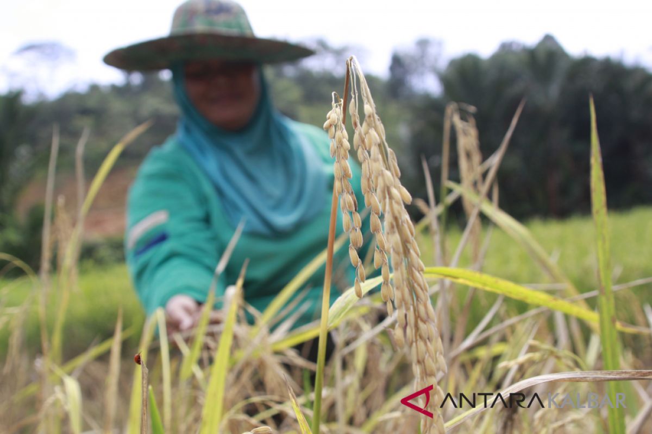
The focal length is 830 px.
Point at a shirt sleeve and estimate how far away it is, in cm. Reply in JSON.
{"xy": [169, 236], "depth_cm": 192.9}
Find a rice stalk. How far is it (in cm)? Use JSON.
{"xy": [79, 232], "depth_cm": 136.6}
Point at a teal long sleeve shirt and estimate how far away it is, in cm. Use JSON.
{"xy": [205, 232], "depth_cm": 199.2}
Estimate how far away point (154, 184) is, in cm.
204.0
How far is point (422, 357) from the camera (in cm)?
79.8
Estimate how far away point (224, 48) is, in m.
2.03
